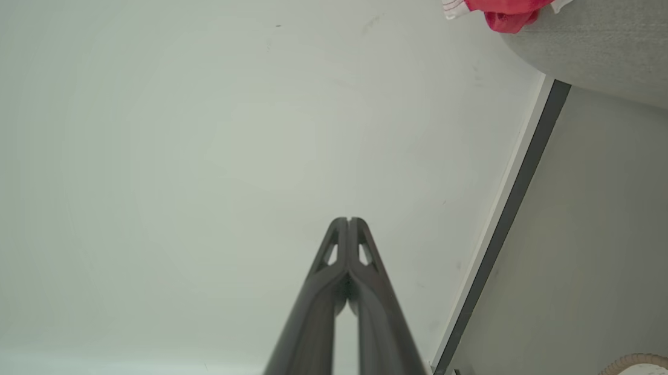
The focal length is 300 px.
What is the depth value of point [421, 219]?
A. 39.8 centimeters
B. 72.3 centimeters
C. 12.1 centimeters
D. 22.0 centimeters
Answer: B
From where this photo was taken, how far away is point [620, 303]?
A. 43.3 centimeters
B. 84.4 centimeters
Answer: A
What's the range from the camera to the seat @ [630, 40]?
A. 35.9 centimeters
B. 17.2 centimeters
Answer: B
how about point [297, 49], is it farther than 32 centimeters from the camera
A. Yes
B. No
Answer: A
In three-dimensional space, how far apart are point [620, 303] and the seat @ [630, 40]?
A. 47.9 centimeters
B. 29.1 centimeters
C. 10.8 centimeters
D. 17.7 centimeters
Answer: A
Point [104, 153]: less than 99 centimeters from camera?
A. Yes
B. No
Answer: A
